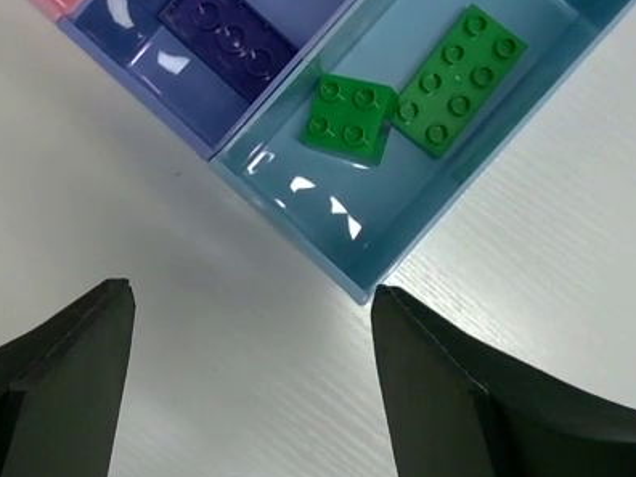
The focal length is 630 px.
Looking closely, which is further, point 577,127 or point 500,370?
point 577,127

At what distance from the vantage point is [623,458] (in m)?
0.052

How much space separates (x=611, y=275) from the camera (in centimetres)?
30.1

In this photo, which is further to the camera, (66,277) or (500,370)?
(66,277)

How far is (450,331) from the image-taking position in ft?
0.371

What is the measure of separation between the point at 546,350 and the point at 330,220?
4.55 inches

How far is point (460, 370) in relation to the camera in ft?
0.310

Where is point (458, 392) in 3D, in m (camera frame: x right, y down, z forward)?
(0.019, 0.021, 0.090)

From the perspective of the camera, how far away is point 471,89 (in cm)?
28.2

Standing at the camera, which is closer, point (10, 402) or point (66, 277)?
point (10, 402)

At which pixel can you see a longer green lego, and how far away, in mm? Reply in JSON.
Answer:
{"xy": [460, 82], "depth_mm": 281}

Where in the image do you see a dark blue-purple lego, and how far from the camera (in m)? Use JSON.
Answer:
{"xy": [228, 34], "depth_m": 0.279}

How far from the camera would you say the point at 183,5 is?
27.7cm

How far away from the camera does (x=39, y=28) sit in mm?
286

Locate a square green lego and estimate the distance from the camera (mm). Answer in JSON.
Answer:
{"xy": [349, 116], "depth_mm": 267}

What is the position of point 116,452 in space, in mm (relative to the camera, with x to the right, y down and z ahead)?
(-95, 100, 293)

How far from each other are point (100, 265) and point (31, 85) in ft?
0.302

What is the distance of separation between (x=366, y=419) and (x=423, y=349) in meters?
0.201

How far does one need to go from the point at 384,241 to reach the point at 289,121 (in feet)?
0.230

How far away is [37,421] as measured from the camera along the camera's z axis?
3.33 inches
